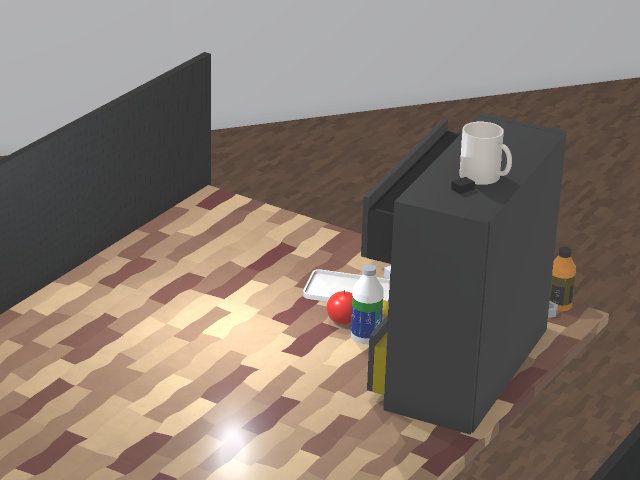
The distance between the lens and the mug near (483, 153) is 362 centimetres.
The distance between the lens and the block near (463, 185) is 360 centimetres.
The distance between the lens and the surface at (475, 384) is 369 centimetres.
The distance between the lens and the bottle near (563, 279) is 415 centimetres.
